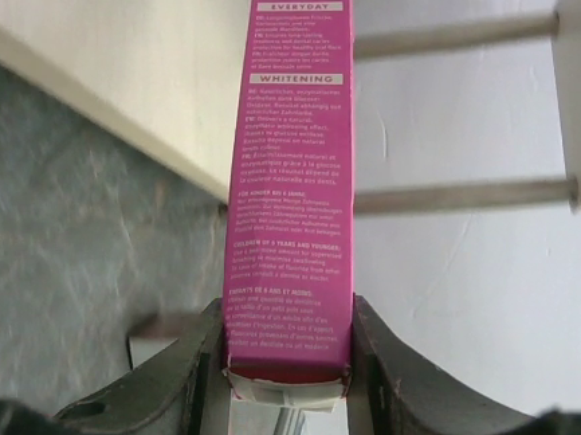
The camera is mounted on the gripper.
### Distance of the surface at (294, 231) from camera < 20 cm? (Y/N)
Y

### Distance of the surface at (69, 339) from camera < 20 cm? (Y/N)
N

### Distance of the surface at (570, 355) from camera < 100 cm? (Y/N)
Y

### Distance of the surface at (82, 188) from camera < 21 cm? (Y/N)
N

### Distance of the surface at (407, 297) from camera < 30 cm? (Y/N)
N

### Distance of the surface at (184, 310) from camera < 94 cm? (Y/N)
Y

